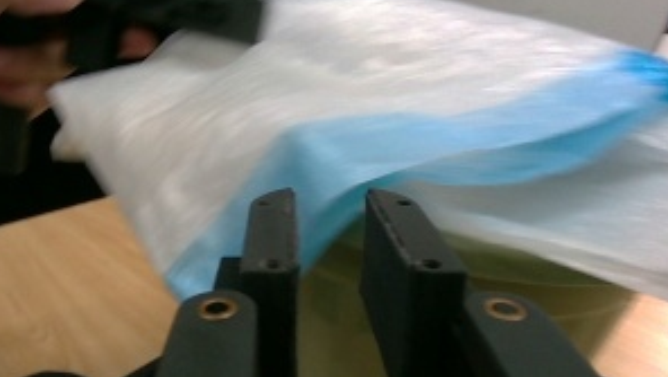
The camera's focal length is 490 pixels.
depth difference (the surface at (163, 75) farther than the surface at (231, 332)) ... 6 inches
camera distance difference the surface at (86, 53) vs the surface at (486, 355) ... 6 inches
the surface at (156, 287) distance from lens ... 16 inches
